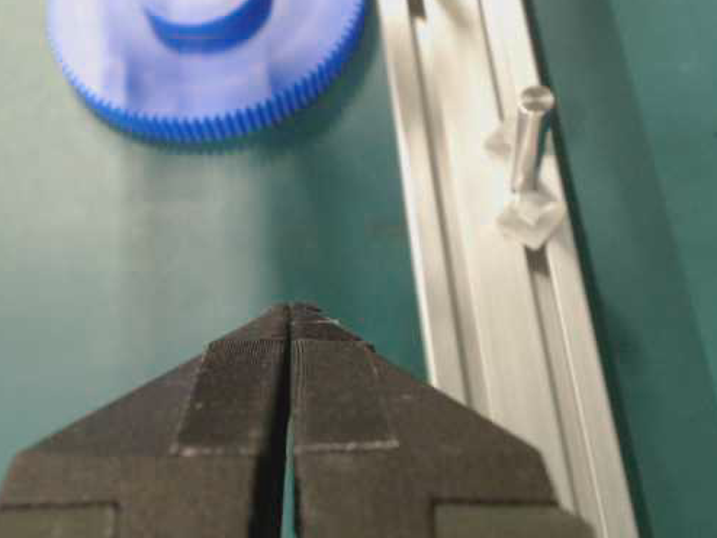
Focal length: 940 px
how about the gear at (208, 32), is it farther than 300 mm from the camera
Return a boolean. true
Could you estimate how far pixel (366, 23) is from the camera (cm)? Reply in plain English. Pixel (366, 23) has a depth from the camera of 43.9 cm.
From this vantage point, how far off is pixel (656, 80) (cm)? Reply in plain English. Pixel (656, 80) has a depth from the camera of 41.1 cm.
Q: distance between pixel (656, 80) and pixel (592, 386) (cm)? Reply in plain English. distance from pixel (656, 80) to pixel (592, 386) is roughly 14.7 cm
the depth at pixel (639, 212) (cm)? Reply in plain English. Pixel (639, 212) is at a depth of 38.4 cm.
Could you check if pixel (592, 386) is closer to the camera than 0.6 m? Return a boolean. true
